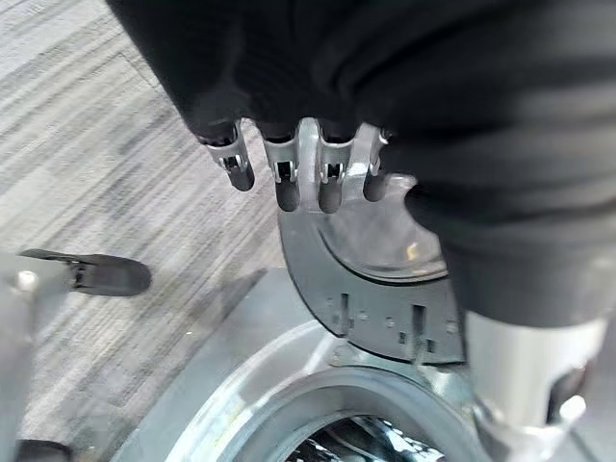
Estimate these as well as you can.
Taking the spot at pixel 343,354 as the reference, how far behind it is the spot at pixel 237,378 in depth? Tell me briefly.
Around 7.2 cm deeper.
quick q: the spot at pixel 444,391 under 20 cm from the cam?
no
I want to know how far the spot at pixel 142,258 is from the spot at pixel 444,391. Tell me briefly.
Roughly 51.8 cm in a straight line.
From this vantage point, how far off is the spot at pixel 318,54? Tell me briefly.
It's about 6.0 cm away.
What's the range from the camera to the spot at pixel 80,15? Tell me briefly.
It's about 48.1 cm away.
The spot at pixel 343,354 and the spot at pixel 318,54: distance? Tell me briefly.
Somewhere around 35.2 cm.
